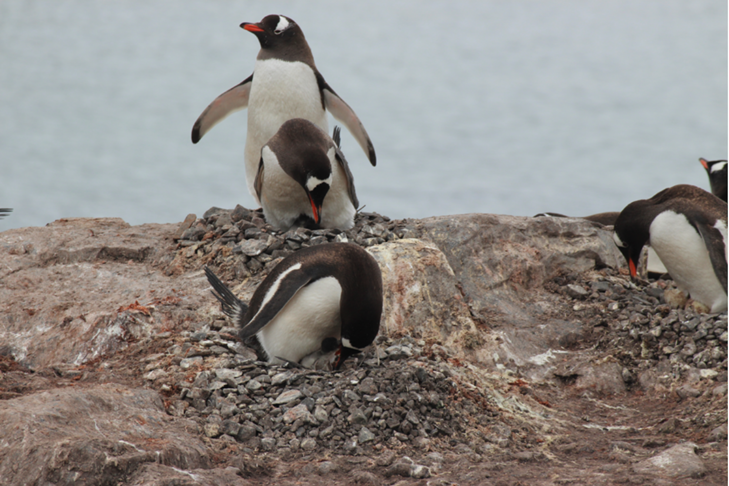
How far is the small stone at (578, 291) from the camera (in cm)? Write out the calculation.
Edges: (565, 289), (588, 294)
Real span ≈ 22.1 cm
Span in the image = √((588 − 565)² + (294 − 289)²) = 24 px
Focal length ≈ 1300 px
Depth = focal length × real span / span in the image = 1300 × 22.1 / 24 = 1197.1 cm
